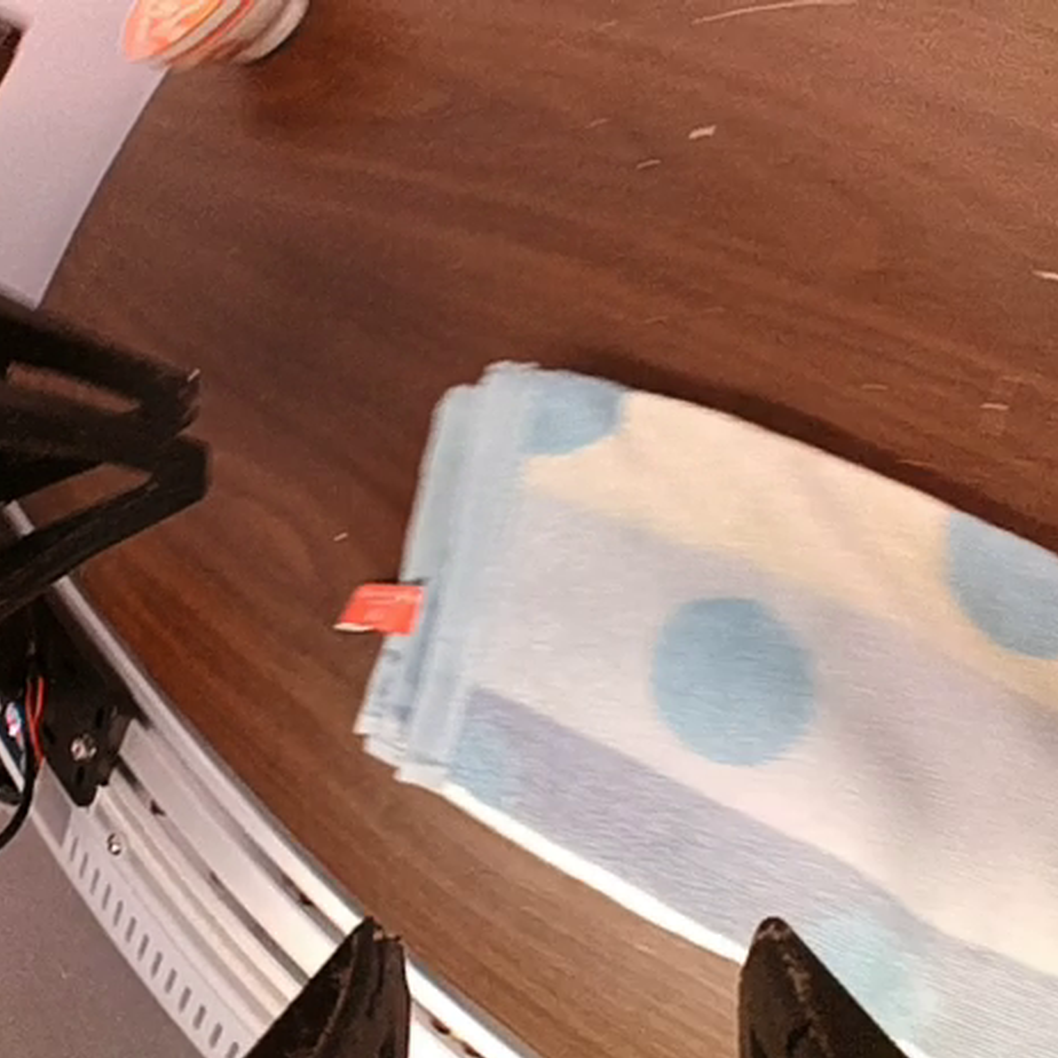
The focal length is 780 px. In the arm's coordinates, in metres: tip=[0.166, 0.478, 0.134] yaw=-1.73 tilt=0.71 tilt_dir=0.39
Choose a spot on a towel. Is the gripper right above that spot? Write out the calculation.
Towel: pixel (717, 665)
Going straight down, the gripper lands at: (741, 821)
Gap right in the image ~ -0.006 m
Gap up in the image ~ 0.042 m
Image right, in the arm's axes = (cos(yaw), sin(yaw)) = (cos(-1.73), sin(-1.73)) = (-0.159, -0.987)
Image up, in the arm's axes = (-sin(yaw), cos(yaw)) = (0.987, -0.159)
Move = gap right * image right + gap up * image up = -0.006 * (-0.159, -0.987) + 0.042 * (0.987, -0.159) = (0.042, -0.001) m
New position = tip + move = (0.166, 0.478) + (0.042, -0.001) = (0.208, 0.477) m
Distance to move = sqrt(0.042**2 + (-0.001)**2) = 0.042 m
Lined up (within 0.02 m)? 0.042 >= 0.02, so no
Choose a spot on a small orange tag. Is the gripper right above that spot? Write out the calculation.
Small orange tag: pixel (381, 608)
Going straight down, the gripper lands at: (741, 821)
Gap right in the image ~ -0.109 m
Gap up in the image ~ 0.061 m
Image right, in the arm's axes = (cos(yaw), sin(yaw)) = (cos(-1.73), sin(-1.73)) = (-0.159, -0.987)
Image up, in the arm's axes = (-sin(yaw), cos(yaw)) = (0.987, -0.159)
Move = gap right * image right + gap up * image up = -0.109 * (-0.159, -0.987) + 0.061 * (0.987, -0.159) = (0.078, 0.098) m
New position = tip + move = (0.166, 0.478) + (0.078, 0.098) = (0.244, 0.576) m
Distance to move = sqrt(0.078**2 + 0.098**2) = 0.125 m
Lined up (within 0.02 m)? 0.125 >= 0.02, so no
